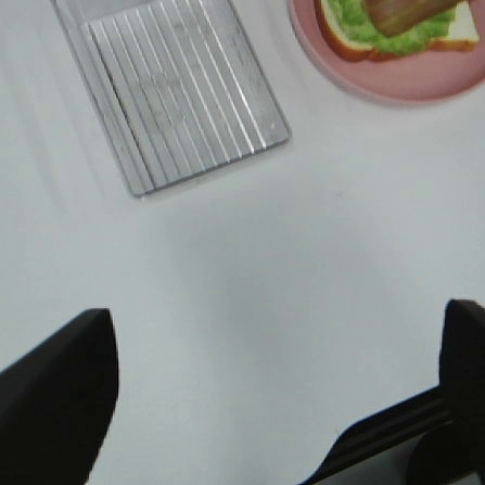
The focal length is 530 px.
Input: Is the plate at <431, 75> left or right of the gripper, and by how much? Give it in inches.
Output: 5.7 inches to the right.
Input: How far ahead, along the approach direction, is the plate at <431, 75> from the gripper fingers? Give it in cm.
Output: Around 38.4 centimetres to go.
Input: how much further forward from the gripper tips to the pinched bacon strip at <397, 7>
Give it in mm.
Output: Approx. 388 millimetres.
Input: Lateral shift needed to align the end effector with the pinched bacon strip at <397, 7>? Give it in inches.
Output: Best guess: 4.3 inches to the right.
